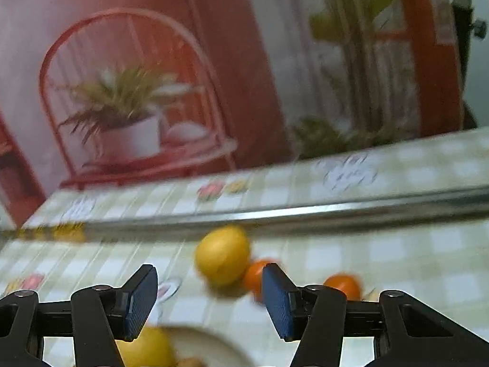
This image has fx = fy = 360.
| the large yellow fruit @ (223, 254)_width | 5.7 cm |
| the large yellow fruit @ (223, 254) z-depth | 33.1 cm |
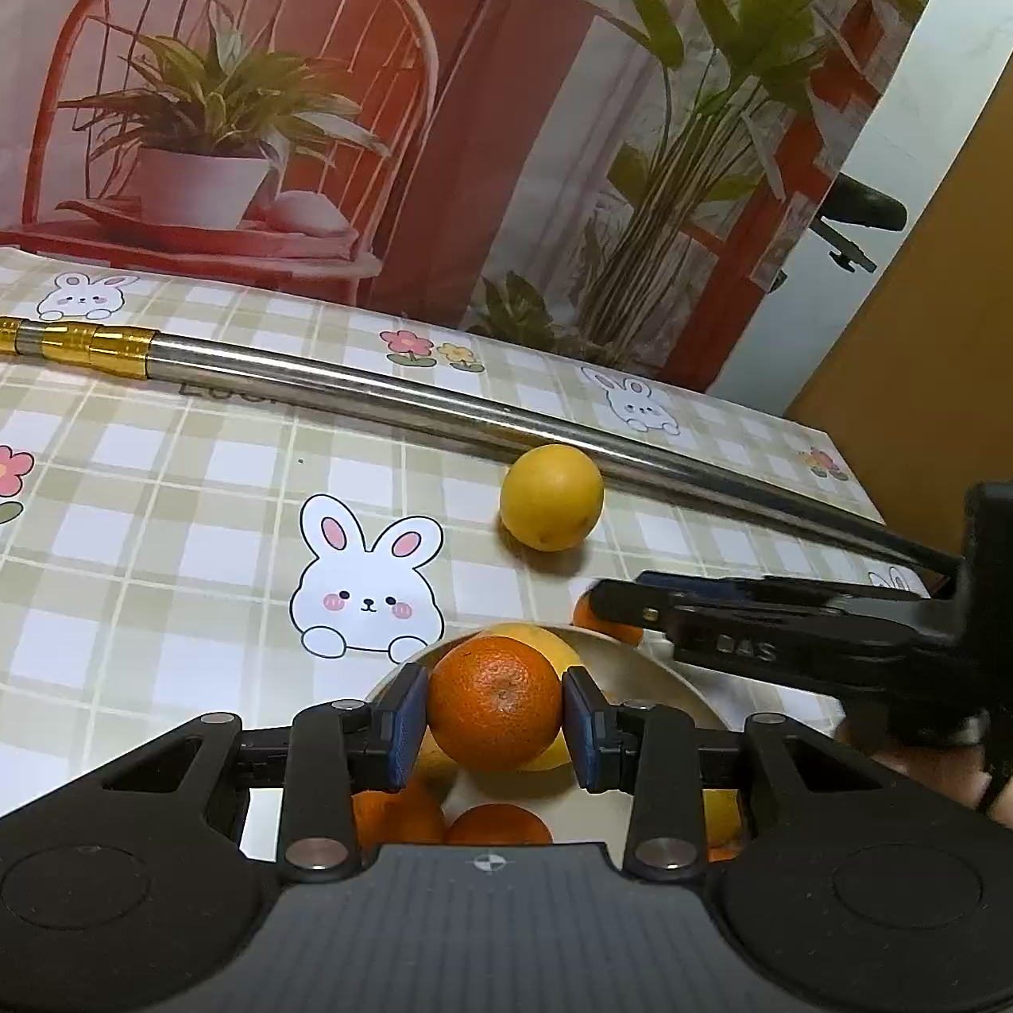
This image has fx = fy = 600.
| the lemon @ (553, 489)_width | 5.4 cm |
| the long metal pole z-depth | 28.8 cm |
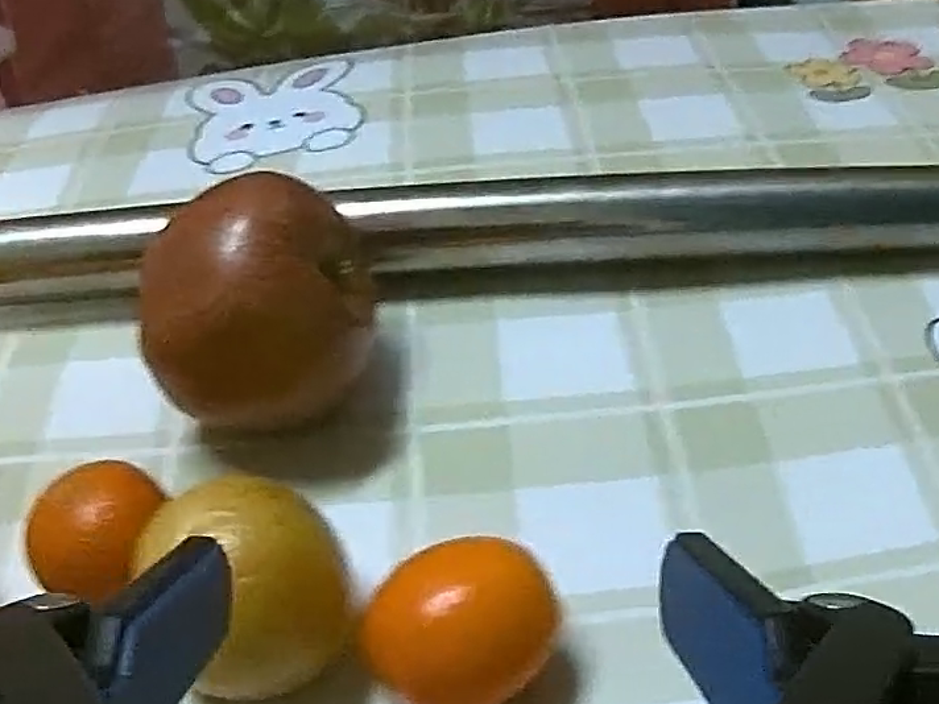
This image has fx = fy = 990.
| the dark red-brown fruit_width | 5.9 cm |
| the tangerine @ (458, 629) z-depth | 17.7 cm |
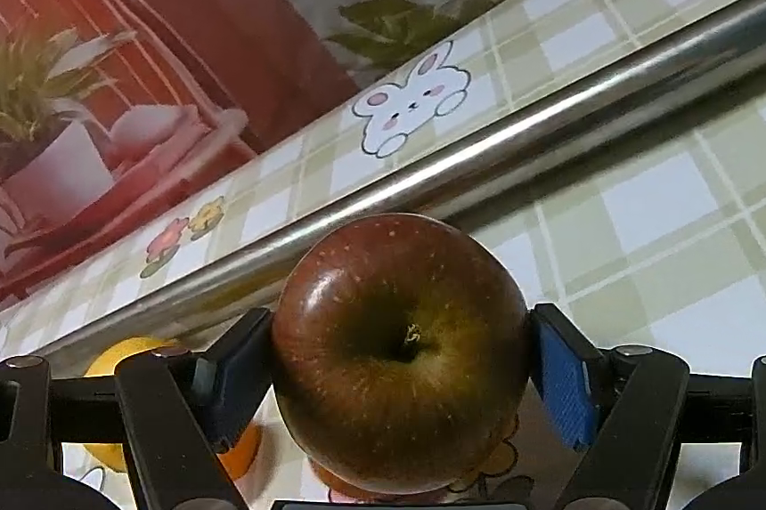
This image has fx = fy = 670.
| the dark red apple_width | 5.1 cm |
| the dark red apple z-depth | 12.5 cm |
